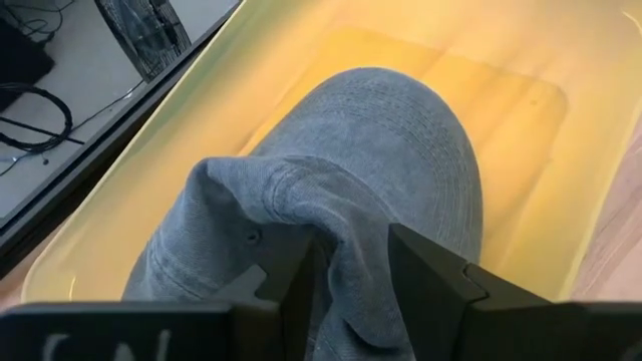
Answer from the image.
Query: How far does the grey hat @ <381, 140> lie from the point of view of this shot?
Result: approximately 14 cm
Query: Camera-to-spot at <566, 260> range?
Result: approximately 16 cm
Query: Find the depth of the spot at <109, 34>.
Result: approximately 168 cm
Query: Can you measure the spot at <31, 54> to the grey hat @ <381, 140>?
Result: approximately 217 cm
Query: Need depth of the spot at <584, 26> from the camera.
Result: approximately 21 cm
